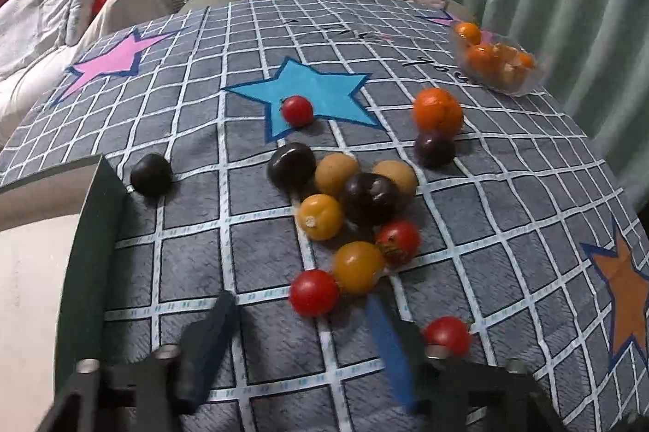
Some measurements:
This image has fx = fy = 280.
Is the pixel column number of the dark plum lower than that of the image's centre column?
no
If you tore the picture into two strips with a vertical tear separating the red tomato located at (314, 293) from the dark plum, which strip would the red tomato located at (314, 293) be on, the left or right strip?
left
